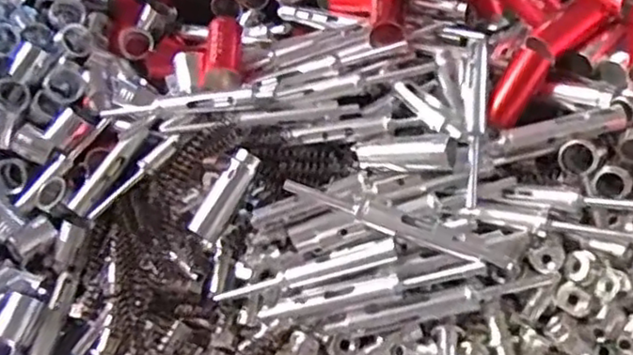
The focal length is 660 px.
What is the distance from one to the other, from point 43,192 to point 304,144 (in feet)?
0.751

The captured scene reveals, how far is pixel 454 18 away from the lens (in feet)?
1.835

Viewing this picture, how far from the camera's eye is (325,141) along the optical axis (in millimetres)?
516

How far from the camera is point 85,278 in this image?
544 millimetres

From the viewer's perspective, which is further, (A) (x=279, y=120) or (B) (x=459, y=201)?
(A) (x=279, y=120)

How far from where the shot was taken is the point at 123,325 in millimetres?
510

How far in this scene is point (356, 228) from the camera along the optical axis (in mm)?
463

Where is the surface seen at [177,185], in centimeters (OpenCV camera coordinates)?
(-11.2, 0.6, 54.3)

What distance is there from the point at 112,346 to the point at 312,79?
253 mm

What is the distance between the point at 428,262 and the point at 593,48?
21.3 cm

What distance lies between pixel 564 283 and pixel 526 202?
0.059 metres

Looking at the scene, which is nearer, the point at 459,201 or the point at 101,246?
the point at 459,201

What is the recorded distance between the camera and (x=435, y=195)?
46.7 centimetres

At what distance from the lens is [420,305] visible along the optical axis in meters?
0.442

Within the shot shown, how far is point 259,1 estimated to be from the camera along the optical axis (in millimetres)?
648

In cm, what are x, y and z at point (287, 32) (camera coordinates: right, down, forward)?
(-2.6, -13.3, 60.2)

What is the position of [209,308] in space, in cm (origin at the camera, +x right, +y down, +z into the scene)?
(-8.1, 9.9, 51.3)

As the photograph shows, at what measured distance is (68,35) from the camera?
1.960 feet

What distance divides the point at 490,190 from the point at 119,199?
0.968ft

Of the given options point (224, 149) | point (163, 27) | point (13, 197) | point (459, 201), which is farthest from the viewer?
point (163, 27)

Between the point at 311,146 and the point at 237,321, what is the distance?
14.3cm

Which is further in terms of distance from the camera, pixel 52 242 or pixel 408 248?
pixel 52 242

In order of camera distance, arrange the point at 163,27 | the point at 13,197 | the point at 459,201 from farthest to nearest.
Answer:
1. the point at 163,27
2. the point at 13,197
3. the point at 459,201
